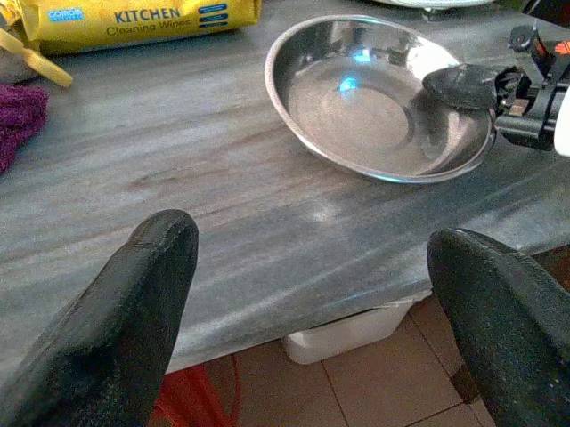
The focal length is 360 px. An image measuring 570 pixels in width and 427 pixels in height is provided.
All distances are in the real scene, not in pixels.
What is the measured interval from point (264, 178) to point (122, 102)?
0.15 meters

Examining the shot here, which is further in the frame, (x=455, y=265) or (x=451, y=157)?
(x=451, y=157)

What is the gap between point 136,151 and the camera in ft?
0.79

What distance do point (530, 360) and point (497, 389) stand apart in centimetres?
1.2

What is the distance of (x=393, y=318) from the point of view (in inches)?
30.77

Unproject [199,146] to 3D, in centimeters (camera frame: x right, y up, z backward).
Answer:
(-6.0, 4.5, -24.7)

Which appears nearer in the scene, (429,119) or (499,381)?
(499,381)

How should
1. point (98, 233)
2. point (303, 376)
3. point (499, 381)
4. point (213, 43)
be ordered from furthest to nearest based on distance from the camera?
point (303, 376), point (213, 43), point (98, 233), point (499, 381)

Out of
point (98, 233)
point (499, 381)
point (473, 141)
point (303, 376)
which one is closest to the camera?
point (499, 381)

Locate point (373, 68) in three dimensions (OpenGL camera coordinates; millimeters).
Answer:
(69, 115, -288)

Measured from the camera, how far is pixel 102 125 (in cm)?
26.3

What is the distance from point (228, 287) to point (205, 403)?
43.4 cm

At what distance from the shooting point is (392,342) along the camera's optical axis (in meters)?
0.88

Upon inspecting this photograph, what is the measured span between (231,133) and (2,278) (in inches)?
6.17

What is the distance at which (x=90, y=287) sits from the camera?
0.214ft

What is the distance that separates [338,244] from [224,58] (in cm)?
25.4

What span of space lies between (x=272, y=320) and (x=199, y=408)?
429 millimetres

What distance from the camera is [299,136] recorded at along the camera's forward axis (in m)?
0.20

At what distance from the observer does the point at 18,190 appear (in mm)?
211

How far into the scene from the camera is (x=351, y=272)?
0.581 feet

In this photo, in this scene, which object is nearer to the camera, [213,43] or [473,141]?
[473,141]

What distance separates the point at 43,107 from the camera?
0.26m

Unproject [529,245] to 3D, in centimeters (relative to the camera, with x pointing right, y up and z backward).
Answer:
(13.1, -1.8, -19.5)
